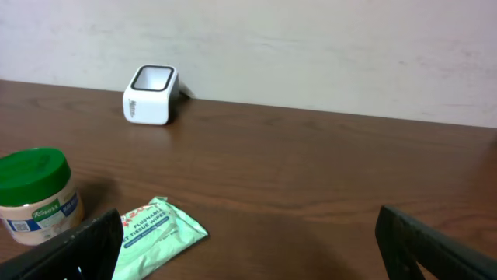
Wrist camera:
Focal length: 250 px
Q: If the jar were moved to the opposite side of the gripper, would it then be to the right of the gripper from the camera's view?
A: yes
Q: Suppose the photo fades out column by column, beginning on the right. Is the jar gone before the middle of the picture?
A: no
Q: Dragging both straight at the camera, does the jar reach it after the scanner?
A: no
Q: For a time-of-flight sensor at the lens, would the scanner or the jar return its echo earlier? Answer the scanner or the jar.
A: the jar
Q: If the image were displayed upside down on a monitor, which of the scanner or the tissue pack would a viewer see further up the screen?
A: the tissue pack
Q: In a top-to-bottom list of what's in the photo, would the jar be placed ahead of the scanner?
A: no
